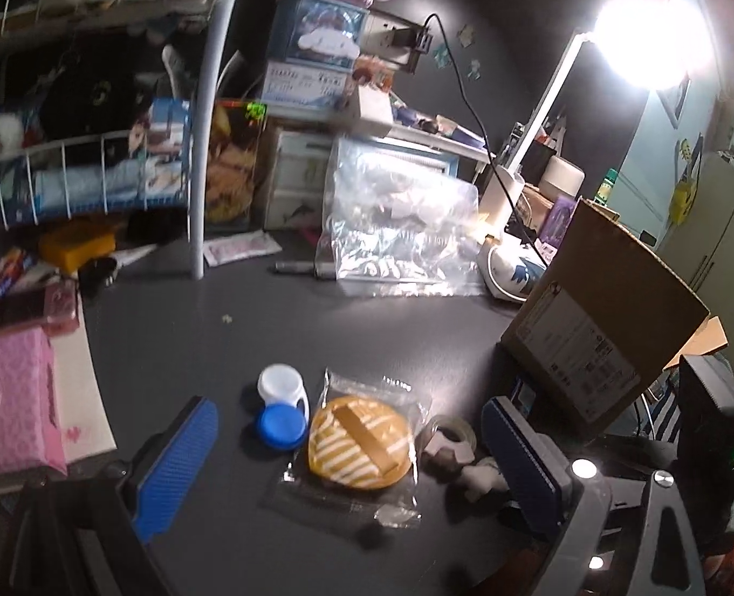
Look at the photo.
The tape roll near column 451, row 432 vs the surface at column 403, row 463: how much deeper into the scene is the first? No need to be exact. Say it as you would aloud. Five centimetres
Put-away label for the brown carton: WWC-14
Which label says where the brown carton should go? The brown carton should go to WWC-14.
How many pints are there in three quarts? There are six pints in three quarts.
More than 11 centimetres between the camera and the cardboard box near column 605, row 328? Yes
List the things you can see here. Cardboard box, lamp, clear plastic bag, wrapped striped snack, blue and white case, wire rack, pink pouch
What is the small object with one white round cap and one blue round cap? A contact lens case
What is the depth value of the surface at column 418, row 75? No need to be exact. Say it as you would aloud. Forty-nine centimetres
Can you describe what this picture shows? A gripper with two blue-padded fingers reaches over a cluttered dark desk with a wrapped round snack, a cardboard box and a bright lamp.
